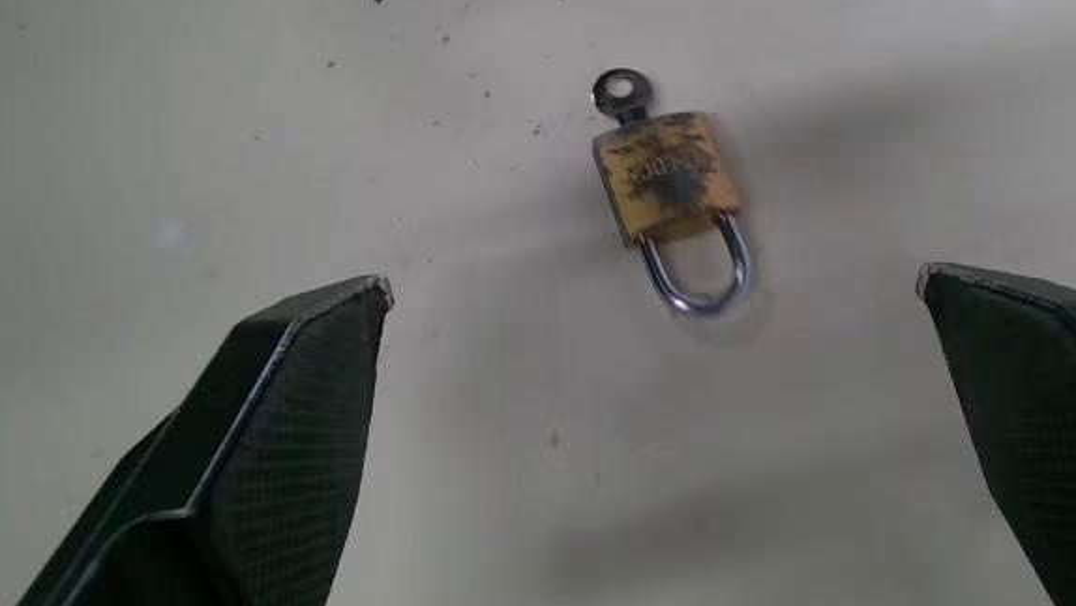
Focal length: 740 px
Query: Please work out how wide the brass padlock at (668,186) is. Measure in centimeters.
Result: About 2.2 cm.
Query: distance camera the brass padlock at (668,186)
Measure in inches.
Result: About 5.6 in.
